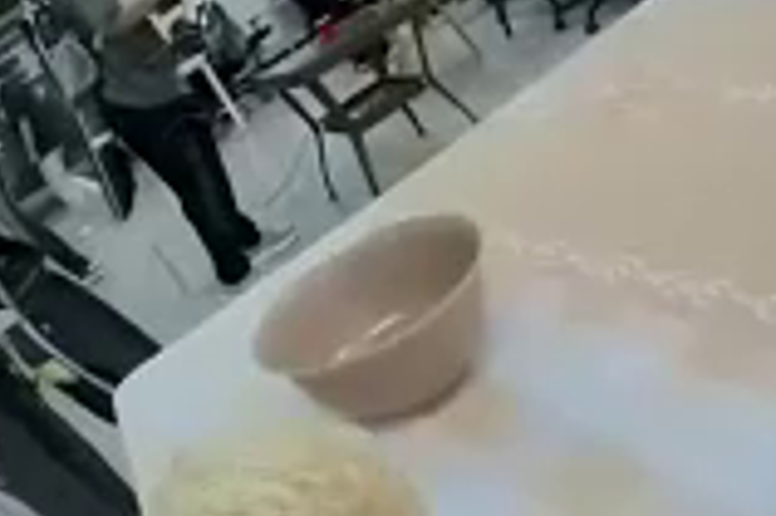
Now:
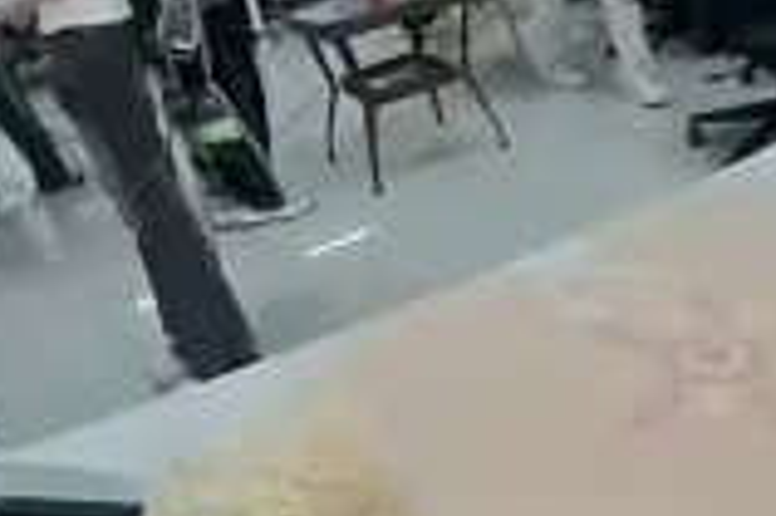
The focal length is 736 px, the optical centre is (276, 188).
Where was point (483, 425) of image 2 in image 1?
[502, 185]
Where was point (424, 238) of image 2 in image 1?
hidden
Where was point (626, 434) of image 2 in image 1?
[593, 150]
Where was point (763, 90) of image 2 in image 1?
hidden
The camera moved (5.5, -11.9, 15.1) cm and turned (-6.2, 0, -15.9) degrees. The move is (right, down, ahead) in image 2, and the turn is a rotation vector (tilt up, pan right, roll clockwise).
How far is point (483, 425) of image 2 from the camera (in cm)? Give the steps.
Match in image 1: (502, 185)
Lens distortion: too large to triangulate
Estimated depth ≈ 32.1 cm
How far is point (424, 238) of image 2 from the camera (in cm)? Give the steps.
Match in image 1: hidden, so can't triangulate
Estimated depth ≈ 222.7 cm
